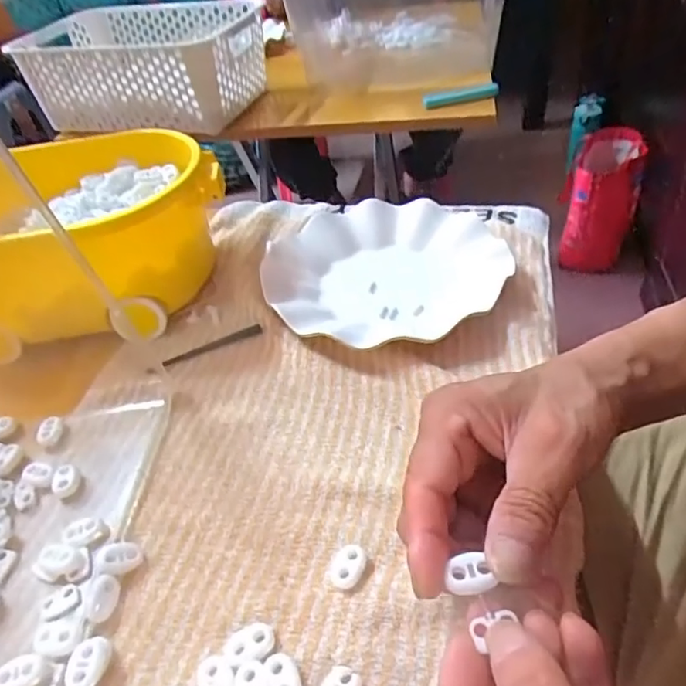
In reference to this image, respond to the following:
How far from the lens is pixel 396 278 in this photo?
1.516 ft

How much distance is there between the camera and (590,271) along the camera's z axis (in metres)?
1.308

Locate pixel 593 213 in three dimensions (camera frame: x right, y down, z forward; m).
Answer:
(0.512, -0.264, 1.196)

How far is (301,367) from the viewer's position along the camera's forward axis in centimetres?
40.3

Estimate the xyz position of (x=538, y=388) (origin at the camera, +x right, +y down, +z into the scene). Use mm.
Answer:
(85, 20, 254)

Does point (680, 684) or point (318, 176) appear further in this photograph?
point (318, 176)

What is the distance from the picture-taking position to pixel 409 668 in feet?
0.839

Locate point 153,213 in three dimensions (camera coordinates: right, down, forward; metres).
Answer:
(-0.124, -0.085, 0.387)

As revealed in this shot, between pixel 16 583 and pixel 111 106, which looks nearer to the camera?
pixel 16 583

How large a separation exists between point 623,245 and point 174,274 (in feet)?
3.711

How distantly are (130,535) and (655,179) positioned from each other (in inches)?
48.15

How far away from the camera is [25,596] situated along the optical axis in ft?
0.978

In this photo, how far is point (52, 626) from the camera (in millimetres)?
277

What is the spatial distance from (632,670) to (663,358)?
0.185 meters

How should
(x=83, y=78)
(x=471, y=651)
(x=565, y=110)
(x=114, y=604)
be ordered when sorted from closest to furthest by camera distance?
1. (x=471, y=651)
2. (x=114, y=604)
3. (x=83, y=78)
4. (x=565, y=110)

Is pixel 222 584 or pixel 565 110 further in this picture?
pixel 565 110

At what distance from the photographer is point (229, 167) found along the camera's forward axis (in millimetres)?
1590

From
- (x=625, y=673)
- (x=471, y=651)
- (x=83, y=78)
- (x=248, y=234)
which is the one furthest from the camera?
(x=83, y=78)

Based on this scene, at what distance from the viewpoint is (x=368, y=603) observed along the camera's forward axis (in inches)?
10.89

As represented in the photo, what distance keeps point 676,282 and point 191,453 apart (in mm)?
904

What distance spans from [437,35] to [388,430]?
837 mm

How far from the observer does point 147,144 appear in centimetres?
49.2

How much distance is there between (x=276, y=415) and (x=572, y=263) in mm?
1098
